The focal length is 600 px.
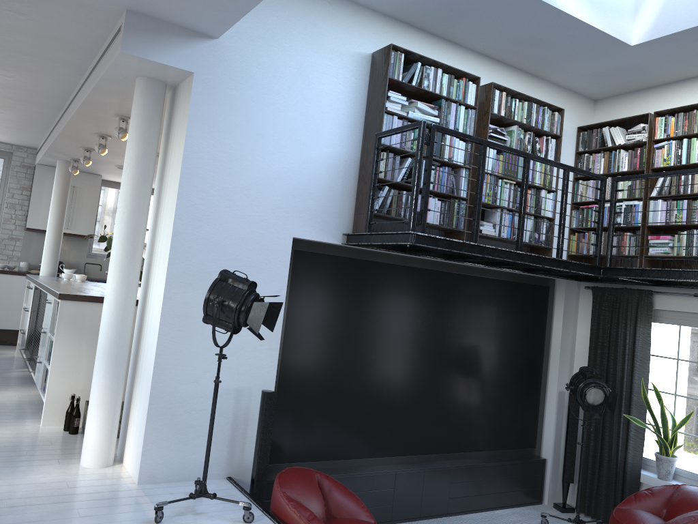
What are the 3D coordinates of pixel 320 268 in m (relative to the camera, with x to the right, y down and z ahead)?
(-0.24, 0.26, 5.18)

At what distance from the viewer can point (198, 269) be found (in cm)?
450

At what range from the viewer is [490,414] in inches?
245

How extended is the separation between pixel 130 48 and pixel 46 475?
3.06 metres

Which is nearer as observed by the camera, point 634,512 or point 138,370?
point 138,370

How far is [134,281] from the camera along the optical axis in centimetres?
468

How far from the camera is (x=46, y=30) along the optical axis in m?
4.83

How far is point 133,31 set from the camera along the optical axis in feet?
14.0

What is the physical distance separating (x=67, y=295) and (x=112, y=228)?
5982 millimetres

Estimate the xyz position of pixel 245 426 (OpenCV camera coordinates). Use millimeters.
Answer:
(-806, 1460, 4685)

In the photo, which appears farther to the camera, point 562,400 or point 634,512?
point 562,400

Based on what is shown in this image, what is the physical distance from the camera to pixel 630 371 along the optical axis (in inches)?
237

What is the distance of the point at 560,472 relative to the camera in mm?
6597

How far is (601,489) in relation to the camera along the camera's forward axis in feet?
20.2

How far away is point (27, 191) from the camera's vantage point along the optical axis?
34.0ft

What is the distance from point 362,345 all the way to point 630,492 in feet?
9.98

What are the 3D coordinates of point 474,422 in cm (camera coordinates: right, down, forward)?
(127, 187, 610)

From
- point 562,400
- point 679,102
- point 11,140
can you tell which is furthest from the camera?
point 11,140

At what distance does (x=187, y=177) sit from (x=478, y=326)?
3.30 m

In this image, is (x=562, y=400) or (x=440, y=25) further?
(x=562, y=400)

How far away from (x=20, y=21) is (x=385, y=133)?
2.98 m

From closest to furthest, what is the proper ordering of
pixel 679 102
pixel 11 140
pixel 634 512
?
1. pixel 634 512
2. pixel 679 102
3. pixel 11 140

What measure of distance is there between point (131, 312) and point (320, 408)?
176 cm
